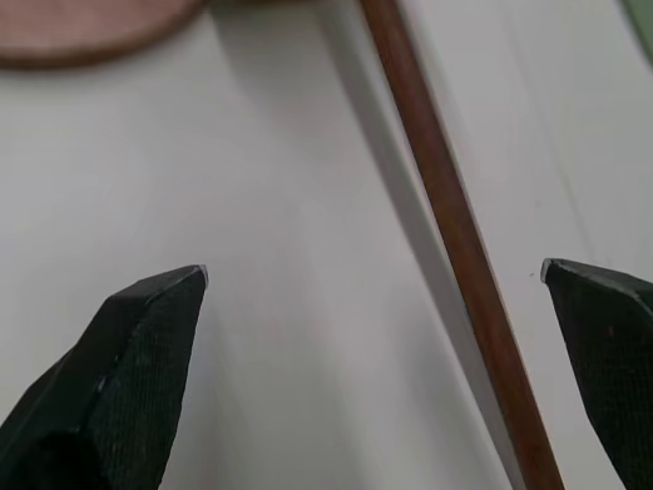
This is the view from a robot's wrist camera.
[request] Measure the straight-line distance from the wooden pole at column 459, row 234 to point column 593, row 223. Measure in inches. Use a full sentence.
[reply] Going straight from the wooden pole at column 459, row 234 to point column 593, row 223 covers 5.1 inches.
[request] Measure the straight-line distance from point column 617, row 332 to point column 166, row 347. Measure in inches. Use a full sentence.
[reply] Going straight from point column 617, row 332 to point column 166, row 347 covers 2.8 inches.
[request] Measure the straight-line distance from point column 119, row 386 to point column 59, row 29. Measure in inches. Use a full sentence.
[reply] Going straight from point column 119, row 386 to point column 59, row 29 covers 4.5 inches.
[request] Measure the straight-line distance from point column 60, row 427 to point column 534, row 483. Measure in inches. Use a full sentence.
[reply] Going straight from point column 60, row 427 to point column 534, row 483 covers 5.3 inches.
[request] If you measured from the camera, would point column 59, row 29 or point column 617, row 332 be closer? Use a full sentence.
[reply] Of point column 617, row 332 and point column 59, row 29, the one nearer the lens is point column 617, row 332.
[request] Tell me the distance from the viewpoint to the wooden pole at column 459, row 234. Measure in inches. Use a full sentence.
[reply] In camera coordinates, the wooden pole at column 459, row 234 has a depth of 6.0 inches.
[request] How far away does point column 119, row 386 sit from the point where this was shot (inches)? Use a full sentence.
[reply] The range from the camera to point column 119, row 386 is 2.5 inches.
